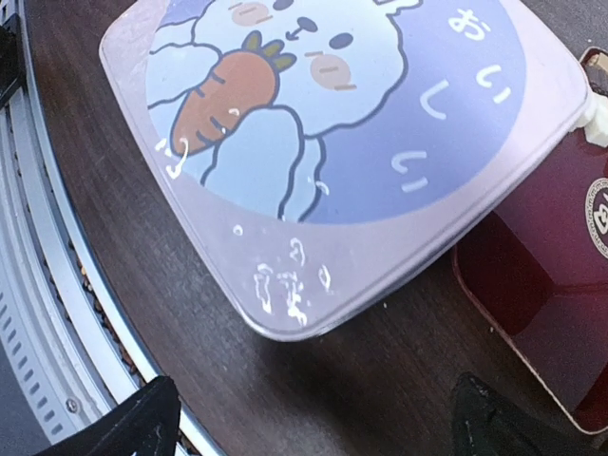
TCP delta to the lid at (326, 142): Right by 4 mm; up by 71 mm; forward by 44 mm.
